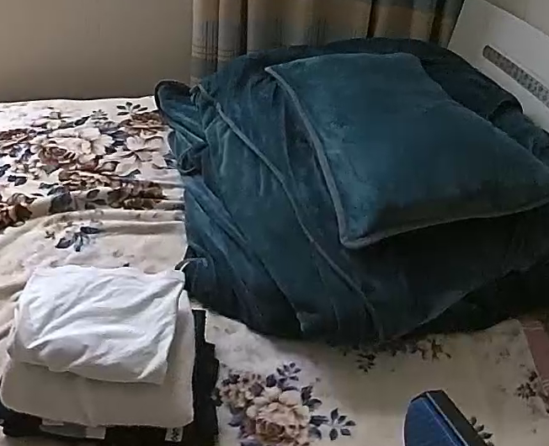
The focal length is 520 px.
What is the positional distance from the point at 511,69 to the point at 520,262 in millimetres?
749

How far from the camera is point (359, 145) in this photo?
94.6 cm

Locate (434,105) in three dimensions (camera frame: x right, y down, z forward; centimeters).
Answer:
(34.4, -24.6, 102.8)

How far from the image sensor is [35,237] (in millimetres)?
1022

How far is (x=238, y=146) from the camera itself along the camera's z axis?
3.713 ft

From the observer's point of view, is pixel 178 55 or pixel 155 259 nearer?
pixel 155 259

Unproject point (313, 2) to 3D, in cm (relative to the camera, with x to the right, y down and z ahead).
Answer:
(14.6, -72.9, 158.3)

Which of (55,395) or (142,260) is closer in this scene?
(55,395)

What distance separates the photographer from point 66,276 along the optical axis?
739mm

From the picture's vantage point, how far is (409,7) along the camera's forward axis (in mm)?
1613

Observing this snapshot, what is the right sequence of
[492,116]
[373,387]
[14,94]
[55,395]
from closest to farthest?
[55,395] → [373,387] → [492,116] → [14,94]

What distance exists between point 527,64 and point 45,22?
152.0 cm

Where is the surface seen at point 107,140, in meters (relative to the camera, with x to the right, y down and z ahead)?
(-0.455, -0.228, 1.339)

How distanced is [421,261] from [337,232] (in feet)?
0.50

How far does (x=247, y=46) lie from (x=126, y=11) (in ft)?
1.40

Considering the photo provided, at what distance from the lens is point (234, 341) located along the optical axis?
2.888ft

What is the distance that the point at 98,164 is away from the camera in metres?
1.25

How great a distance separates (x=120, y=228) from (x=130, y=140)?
1.201 ft

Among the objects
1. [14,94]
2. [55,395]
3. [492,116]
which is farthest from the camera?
[14,94]

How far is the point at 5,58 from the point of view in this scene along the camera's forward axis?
1534 mm

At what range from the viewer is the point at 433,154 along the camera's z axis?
0.86 metres

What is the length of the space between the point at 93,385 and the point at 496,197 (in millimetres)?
690

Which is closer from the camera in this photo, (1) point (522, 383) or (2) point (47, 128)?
(1) point (522, 383)
